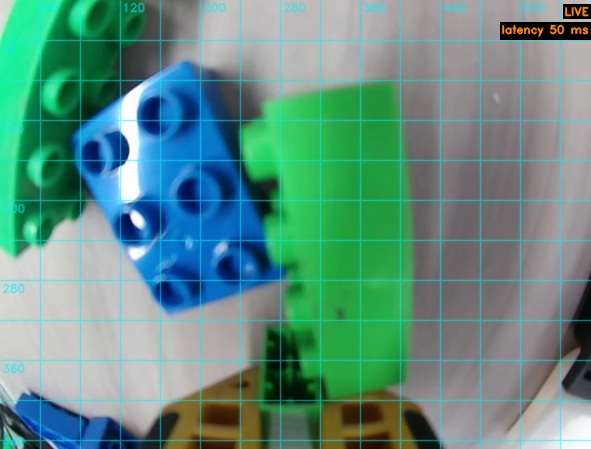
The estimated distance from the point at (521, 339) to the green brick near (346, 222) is 128 millimeters.
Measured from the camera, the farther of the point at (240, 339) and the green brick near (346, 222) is the point at (240, 339).
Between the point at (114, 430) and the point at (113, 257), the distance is 120 millimeters.
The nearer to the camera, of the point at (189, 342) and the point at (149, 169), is the point at (149, 169).
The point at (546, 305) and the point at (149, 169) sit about 158 millimeters from each other.
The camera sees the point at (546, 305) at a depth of 99 millimeters.
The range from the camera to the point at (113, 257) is 83 millimeters.
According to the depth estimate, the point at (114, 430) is 119 millimeters from the camera.
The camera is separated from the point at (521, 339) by 106 millimeters.
